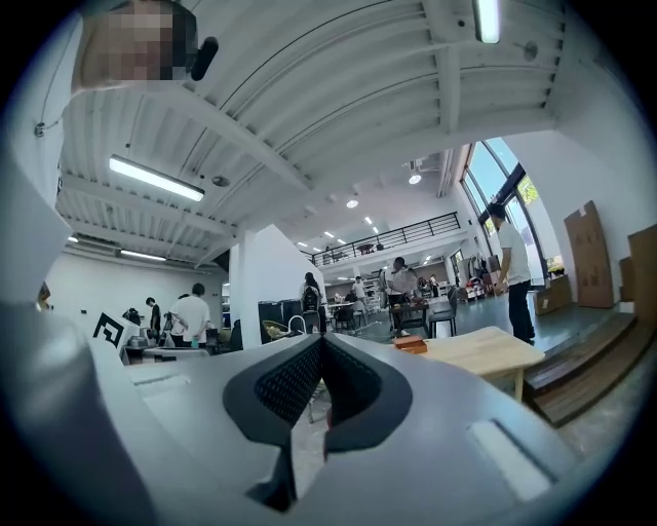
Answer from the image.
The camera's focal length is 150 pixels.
[request] Of the box located at (414, 346) and point (419, 188), which lies nearer to the camera?
[reply] the box located at (414, 346)
[request] Of point (186, 254) and point (285, 200), which lies nearer to the camera?
[reply] point (285, 200)
[request] Of point (369, 144) and point (234, 325), which lies nearer to the camera?
[reply] point (369, 144)
[request] Of point (193, 273) and point (252, 197), which lies nearer to the camera?
[reply] point (252, 197)
